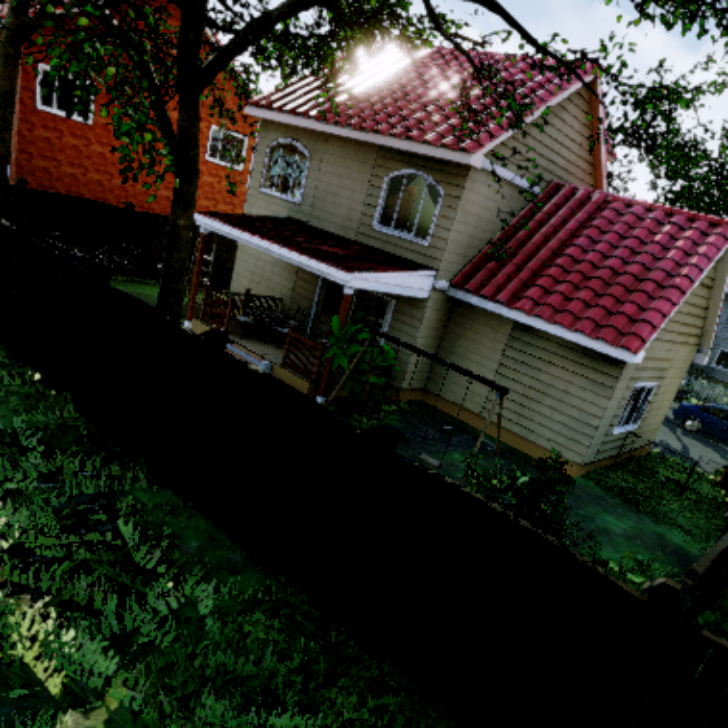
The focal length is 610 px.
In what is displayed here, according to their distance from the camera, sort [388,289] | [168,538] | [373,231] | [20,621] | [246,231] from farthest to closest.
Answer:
[373,231] > [246,231] > [388,289] > [168,538] > [20,621]

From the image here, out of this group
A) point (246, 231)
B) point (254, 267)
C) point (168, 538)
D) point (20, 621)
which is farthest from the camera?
point (254, 267)

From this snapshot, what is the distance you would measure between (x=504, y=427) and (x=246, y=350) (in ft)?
23.2

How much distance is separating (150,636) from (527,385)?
11.8 m

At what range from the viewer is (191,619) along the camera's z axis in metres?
6.36

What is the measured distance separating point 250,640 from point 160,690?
1116mm

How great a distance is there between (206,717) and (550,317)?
12243 millimetres

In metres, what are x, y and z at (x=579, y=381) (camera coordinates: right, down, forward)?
(5.19, 0.48, 14.85)

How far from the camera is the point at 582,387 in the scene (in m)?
14.8

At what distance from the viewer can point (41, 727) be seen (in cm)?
463

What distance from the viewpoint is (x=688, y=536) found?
12.9m

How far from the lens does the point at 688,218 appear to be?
16086 millimetres

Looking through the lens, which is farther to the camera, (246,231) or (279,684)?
(246,231)

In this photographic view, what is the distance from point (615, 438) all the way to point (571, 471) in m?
1.96

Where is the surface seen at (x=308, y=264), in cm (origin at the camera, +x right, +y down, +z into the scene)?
(-127, -220, 1476)

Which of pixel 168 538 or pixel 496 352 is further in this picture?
pixel 496 352

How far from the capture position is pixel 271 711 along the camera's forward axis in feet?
17.1

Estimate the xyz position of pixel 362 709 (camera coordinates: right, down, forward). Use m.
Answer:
(-0.02, 3.36, 5.53)

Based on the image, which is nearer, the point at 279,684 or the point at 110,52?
the point at 279,684

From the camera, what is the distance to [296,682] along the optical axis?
582 cm

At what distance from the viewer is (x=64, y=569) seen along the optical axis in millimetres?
6678

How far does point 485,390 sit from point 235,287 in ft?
31.8

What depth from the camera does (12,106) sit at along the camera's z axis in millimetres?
20689
